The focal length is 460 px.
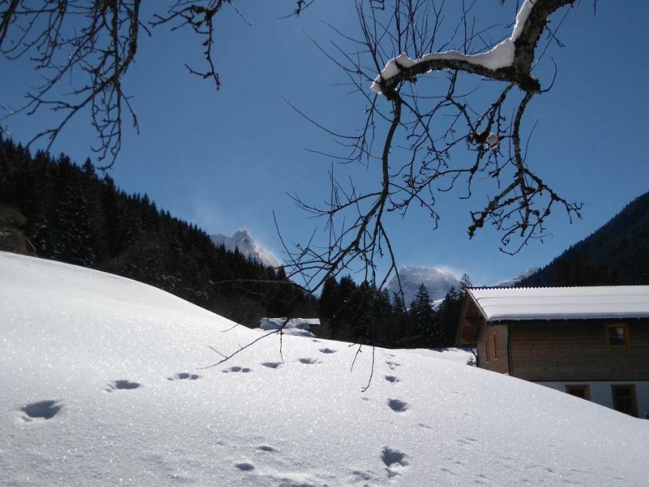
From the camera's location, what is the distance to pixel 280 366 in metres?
5.03

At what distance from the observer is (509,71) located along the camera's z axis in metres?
2.71

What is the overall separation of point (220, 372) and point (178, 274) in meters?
36.2

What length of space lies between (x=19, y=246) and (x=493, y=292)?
1100 inches

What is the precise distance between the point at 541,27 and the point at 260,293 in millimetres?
2134

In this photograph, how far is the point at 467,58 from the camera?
2726 millimetres

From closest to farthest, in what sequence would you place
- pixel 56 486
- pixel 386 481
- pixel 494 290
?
pixel 56 486 < pixel 386 481 < pixel 494 290

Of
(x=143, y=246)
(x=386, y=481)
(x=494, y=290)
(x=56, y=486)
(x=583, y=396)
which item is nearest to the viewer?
(x=56, y=486)

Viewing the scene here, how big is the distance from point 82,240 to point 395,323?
42208 mm

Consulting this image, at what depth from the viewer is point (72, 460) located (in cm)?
252

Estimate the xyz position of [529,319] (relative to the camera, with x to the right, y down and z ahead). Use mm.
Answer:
(7208, 2664, 16263)

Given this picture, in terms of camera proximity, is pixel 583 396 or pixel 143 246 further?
pixel 143 246

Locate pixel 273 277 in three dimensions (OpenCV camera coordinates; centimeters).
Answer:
(-27, 18, 243)

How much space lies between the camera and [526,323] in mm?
16717

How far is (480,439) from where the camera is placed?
3.88 meters

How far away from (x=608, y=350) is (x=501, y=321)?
4115mm

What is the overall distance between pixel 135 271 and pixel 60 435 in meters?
34.3

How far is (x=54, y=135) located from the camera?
2.13 meters

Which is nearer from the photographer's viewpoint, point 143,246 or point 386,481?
point 386,481

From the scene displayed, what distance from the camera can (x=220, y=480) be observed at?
2.59 m

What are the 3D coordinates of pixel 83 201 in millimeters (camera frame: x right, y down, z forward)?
(-21064, -3642, 40223)

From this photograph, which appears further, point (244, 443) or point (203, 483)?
point (244, 443)

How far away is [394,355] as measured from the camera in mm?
6922
